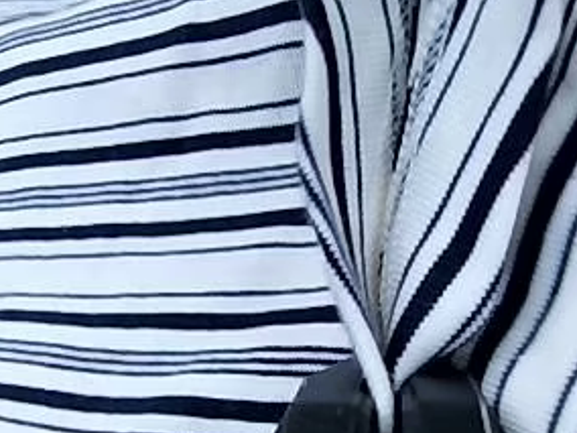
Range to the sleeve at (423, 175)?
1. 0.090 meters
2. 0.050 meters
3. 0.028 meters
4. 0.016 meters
1.

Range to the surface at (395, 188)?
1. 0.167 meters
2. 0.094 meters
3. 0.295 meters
2.

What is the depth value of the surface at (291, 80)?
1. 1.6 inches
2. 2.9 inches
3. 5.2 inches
3.

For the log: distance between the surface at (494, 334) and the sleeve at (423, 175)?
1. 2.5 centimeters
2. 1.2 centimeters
1.

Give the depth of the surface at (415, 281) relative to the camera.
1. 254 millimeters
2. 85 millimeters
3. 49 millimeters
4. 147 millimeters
2.

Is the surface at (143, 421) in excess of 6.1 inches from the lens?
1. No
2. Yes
1.

